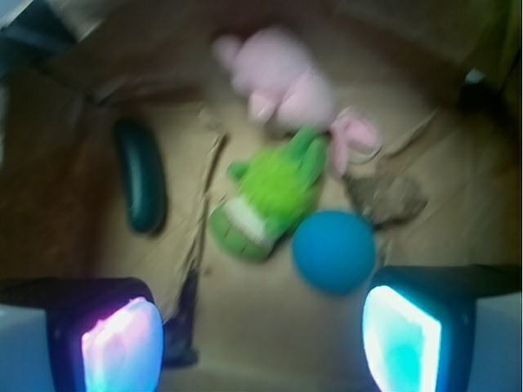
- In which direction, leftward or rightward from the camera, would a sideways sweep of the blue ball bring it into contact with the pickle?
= leftward
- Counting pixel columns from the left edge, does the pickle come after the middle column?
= no
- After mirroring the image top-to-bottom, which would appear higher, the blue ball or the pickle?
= the blue ball
